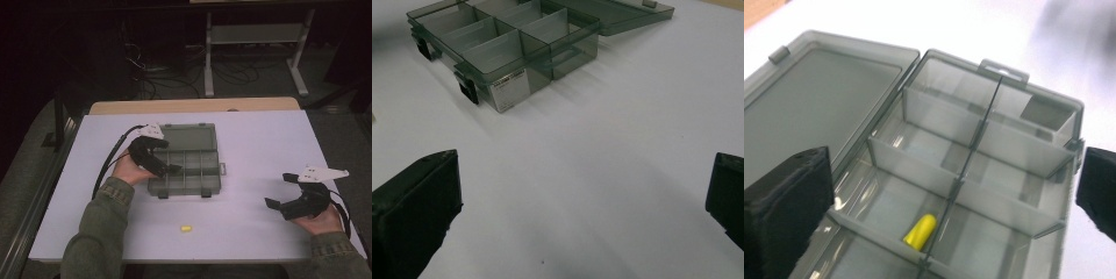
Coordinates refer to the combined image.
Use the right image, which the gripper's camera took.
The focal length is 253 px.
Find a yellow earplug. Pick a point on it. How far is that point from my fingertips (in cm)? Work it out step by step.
Where the fingertips would meet: at (953, 156), depth ≈ 11.4 cm
Yellow earplug: at (920, 230), depth ≈ 16.2 cm
Ahead = object depth − fingertip depth = 16.2 − 11.4 = 4.8 cm
Right of the fingertips ≈ -1.7 cm
Down from the fingertips ≈ 5.1 cm
Total distance = √(ahead² + right² + down²) = √(4.8² + (-1.7)² + 5.1²) = 7.2 cm
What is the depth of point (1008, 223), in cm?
17.4
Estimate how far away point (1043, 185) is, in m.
0.199
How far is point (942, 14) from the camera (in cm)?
31.8
